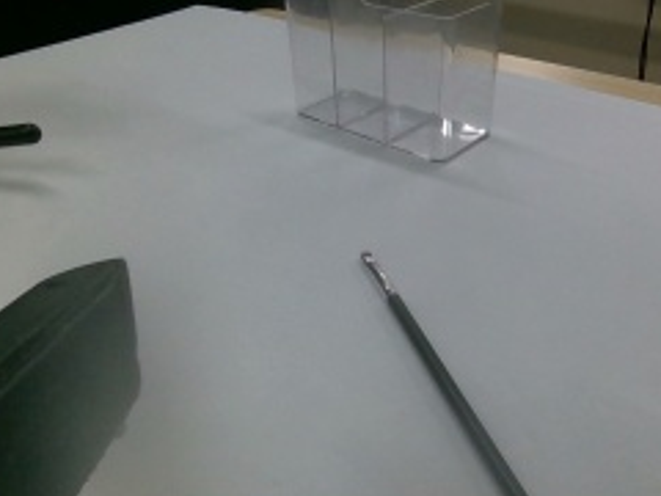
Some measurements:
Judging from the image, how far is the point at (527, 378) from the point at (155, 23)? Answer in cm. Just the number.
57.8
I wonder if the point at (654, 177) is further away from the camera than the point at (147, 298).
Yep
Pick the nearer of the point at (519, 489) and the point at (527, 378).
point at (519, 489)
